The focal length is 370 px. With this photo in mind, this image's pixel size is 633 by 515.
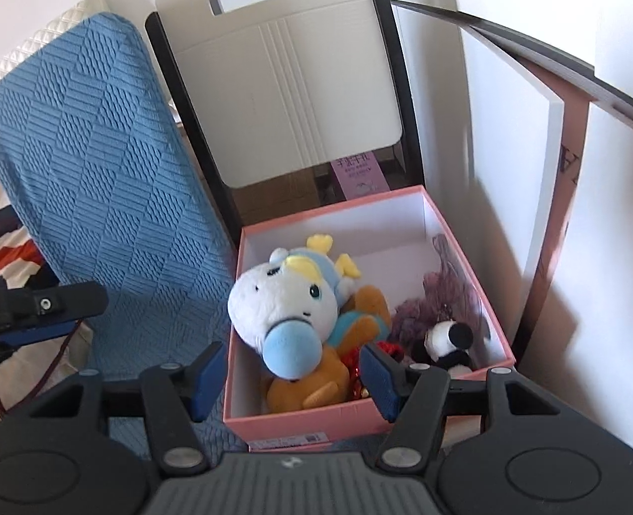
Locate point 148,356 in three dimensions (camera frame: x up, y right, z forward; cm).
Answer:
(-17.0, -28.8, 56.9)

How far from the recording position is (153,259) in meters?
0.551

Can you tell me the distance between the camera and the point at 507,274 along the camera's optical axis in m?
0.491

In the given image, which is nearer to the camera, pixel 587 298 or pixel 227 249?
pixel 587 298

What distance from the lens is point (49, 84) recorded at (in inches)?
14.23

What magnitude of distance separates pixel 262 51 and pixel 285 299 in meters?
0.333

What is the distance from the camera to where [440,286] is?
48.4 centimetres

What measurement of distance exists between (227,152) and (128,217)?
0.592 feet

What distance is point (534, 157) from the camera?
33.5 cm

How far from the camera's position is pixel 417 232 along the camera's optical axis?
2.004 feet

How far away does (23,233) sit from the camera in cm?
66.1

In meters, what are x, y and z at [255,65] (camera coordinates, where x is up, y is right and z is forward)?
(0.265, -0.082, 0.453)

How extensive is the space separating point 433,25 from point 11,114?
2.457ft

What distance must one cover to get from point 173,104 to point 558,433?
542 millimetres

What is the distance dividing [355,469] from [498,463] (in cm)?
2.5

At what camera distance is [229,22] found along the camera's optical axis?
0.411 m

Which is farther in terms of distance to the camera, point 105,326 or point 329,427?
point 105,326

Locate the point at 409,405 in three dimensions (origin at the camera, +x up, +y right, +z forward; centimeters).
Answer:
(-3.3, 2.1, 7.5)

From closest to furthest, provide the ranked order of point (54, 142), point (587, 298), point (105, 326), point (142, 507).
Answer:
point (142, 507) → point (587, 298) → point (54, 142) → point (105, 326)

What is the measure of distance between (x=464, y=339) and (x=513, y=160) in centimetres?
23.0

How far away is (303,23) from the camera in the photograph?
0.425 m

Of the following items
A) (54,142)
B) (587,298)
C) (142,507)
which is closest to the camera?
(142,507)
